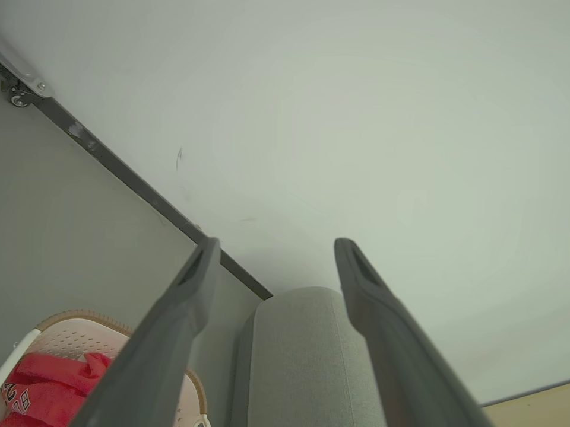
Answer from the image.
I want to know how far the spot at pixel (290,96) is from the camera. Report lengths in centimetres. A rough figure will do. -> 68 centimetres
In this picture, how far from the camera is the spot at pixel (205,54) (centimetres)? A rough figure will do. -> 62 centimetres
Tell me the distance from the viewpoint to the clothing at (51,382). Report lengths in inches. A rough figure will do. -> 14 inches
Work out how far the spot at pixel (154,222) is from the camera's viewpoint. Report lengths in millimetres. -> 812 millimetres
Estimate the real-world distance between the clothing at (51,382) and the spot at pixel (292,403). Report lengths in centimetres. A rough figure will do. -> 40 centimetres
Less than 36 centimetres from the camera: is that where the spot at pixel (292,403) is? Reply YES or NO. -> NO
